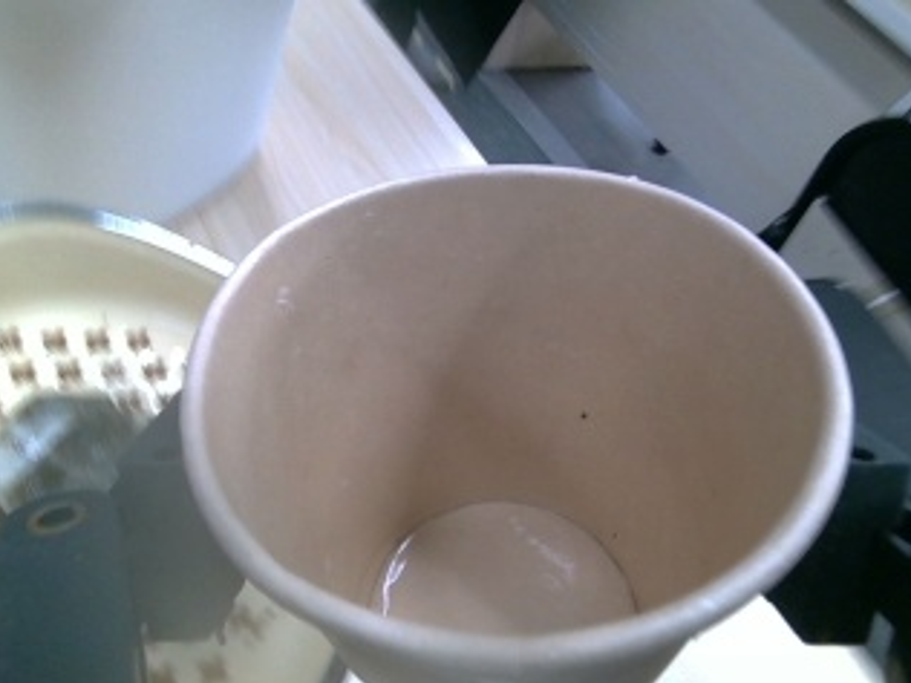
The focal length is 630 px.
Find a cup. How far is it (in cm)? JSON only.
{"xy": [514, 399], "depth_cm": 12.5}
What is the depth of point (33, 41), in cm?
21.5
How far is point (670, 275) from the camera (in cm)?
8.8
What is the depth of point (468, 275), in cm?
10.4
